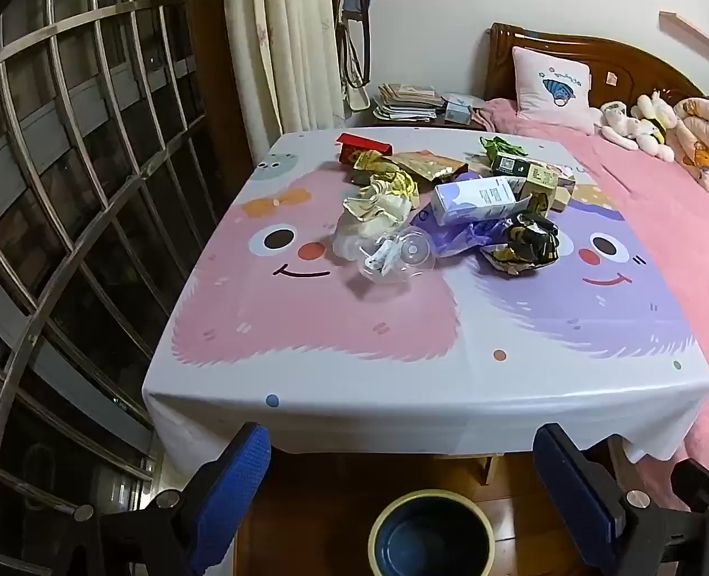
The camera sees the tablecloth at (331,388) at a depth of 25.6 cm.
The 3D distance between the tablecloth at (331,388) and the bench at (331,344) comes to 4.1 cm.
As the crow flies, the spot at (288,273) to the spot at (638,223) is 86.6 cm.
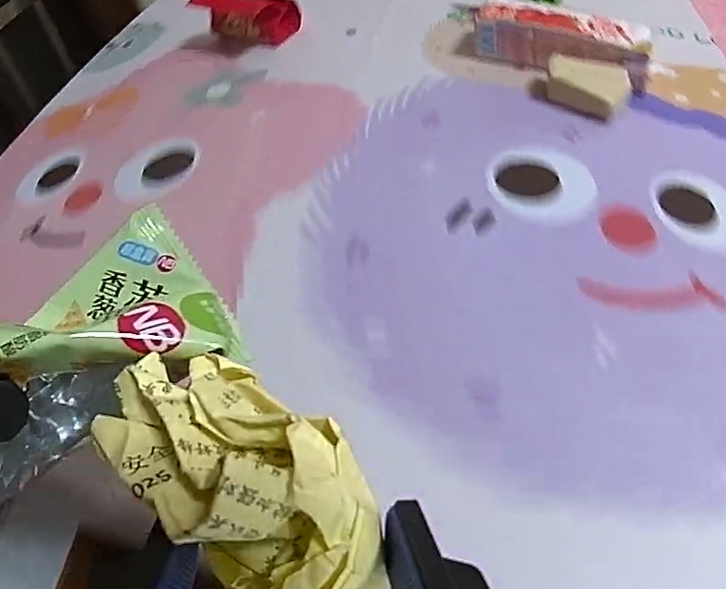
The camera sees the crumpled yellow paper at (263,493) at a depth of 9.8 cm.
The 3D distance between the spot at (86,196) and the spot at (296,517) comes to 38.4 cm.
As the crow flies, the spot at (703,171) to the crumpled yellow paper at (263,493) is 36.7 cm.
